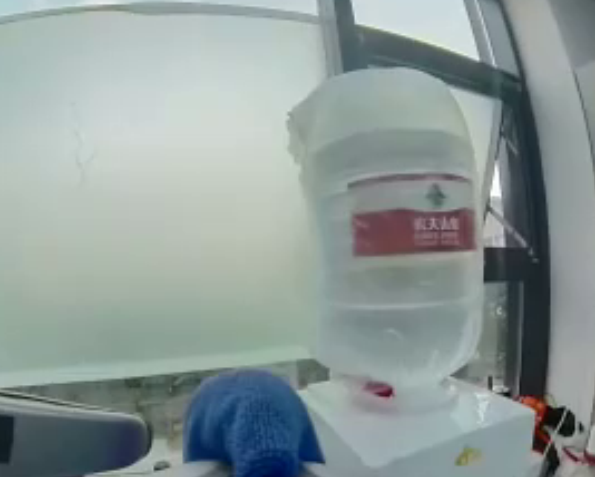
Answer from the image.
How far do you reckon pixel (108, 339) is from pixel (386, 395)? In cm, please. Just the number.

83.4

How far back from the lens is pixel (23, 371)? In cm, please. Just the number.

77.8

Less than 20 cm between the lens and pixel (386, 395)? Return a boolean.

False

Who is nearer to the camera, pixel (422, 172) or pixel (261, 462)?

pixel (261, 462)

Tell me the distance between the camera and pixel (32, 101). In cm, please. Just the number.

89.1

